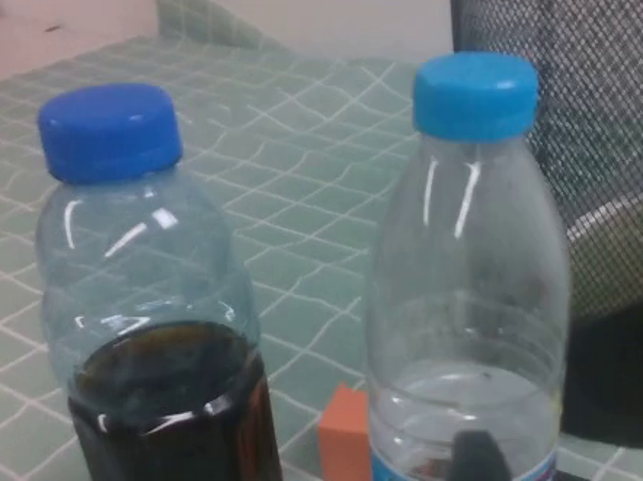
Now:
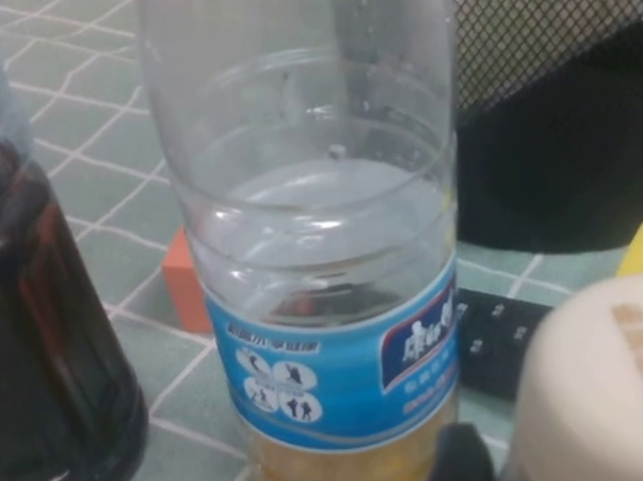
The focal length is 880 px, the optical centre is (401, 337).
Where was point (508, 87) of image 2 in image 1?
[603, 313]
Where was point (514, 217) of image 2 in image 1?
[602, 414]
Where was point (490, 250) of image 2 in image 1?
[580, 440]
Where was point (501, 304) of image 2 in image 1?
out of view
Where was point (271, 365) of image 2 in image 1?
out of view
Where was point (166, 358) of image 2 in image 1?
out of view
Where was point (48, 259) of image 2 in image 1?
[256, 418]
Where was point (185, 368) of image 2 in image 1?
out of view
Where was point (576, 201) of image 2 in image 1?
out of view
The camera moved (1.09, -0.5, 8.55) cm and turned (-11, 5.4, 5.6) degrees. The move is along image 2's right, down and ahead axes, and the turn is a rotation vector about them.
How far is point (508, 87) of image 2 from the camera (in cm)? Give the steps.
Match in image 1: (603, 313)
Lens distortion: small
Corrected for the turn = (603, 313) rotated by (11, -5.4, -5.6) degrees = (510, 127)
Shift in y = 127 - 87 = 40 px
Pixels from centre = 127 - 337 = -210 px
Depth = (focal length × move down - pixels from centre × move ahead) / shift = (880 × (-0.5) - (-210) × 8.55) / 40 = (-440 - (-1795.5)) / 40 = 1355.5 / 40 = 33.9 cm
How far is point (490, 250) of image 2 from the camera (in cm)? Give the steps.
Match in image 1: (580, 440)
Lens distortion: small
Corrected for the turn = (580, 440) rotated by (11, -5.4, -5.6) degrees = (495, 257)
Shift in y = 257 - 250 = 7 px, too small to triangulate
Estimated depth ≈ 39.7 cm
